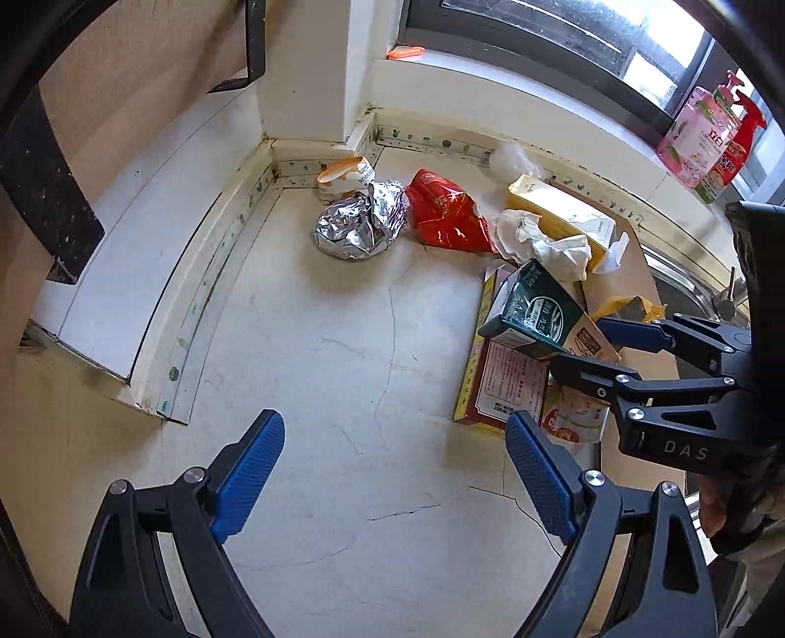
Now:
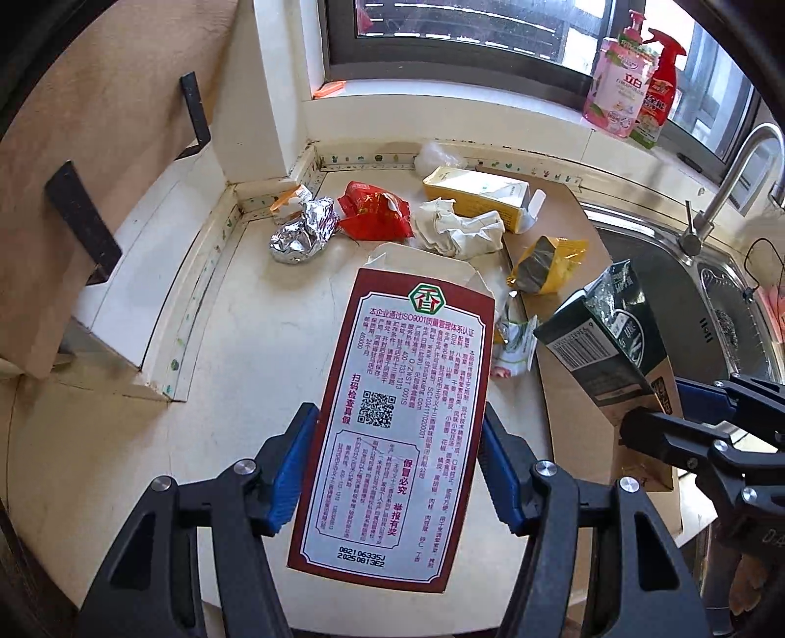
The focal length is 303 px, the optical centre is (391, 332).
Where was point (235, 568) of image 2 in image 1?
on the gripper
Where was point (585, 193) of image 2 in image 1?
[642, 233]
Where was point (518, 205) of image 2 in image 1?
[605, 245]
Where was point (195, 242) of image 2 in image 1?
[213, 207]
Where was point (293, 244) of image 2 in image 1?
[350, 236]
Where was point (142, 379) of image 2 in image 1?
[130, 395]
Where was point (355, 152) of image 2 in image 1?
[420, 131]
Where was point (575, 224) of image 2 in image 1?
[641, 273]
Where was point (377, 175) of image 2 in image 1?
[444, 164]
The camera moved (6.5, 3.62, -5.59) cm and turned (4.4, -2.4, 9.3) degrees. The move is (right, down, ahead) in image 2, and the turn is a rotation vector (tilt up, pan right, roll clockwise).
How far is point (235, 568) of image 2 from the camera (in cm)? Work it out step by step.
In image 1: it moves with the camera, so can't triangulate
Depth ≈ 4.2 cm
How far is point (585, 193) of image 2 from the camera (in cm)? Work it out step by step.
In image 1: (642, 233)
Lens distortion: too large to triangulate
Depth ≈ 40.6 cm
